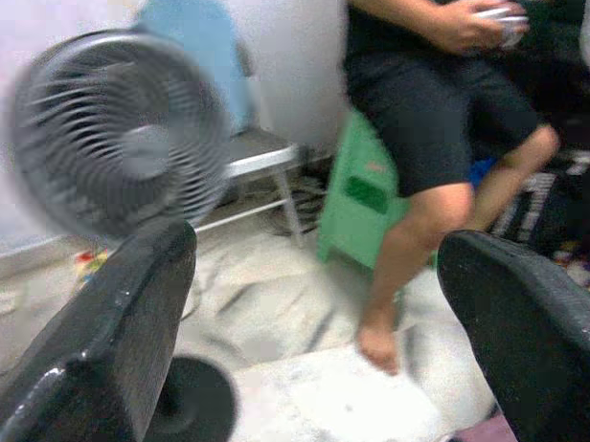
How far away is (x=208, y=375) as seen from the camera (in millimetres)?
944

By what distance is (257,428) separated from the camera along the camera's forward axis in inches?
33.88

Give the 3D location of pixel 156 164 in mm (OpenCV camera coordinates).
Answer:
(-175, -72, 492)

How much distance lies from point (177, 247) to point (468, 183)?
33.15 inches

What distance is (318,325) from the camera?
111.2 cm

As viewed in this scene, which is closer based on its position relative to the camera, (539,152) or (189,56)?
(189,56)

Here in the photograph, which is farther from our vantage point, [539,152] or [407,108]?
[539,152]

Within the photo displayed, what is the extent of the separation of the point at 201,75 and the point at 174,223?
18.49 inches

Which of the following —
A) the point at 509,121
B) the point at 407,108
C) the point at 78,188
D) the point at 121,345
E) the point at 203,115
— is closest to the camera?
the point at 121,345

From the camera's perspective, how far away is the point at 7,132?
40.5 cm

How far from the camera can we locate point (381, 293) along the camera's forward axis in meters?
1.008

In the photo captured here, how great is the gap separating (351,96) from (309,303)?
61.0 cm

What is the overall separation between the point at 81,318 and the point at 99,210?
45.8 cm

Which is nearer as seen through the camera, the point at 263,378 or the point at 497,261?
the point at 497,261

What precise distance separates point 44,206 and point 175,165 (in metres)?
0.157

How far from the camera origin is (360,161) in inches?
44.95

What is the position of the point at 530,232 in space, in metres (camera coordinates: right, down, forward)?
(0.780, 0.040, 1.292)

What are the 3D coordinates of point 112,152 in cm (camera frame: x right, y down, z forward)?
(-21.5, -8.1, 45.8)

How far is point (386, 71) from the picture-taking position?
0.902 meters

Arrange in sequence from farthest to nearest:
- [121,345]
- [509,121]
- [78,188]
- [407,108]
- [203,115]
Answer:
[509,121] > [407,108] > [203,115] > [78,188] > [121,345]

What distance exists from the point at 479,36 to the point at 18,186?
88.5 centimetres

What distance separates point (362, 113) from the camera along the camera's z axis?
3.222ft

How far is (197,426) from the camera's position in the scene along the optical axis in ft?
2.780
